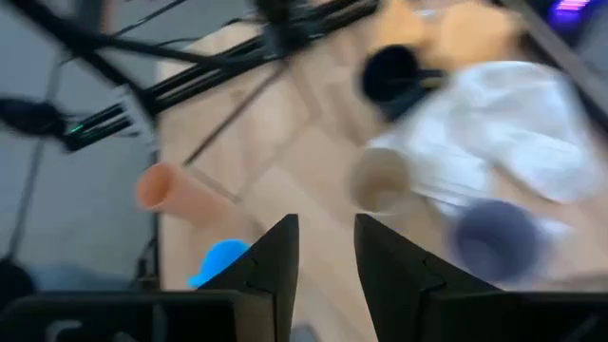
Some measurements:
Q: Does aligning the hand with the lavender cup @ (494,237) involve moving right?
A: Yes.
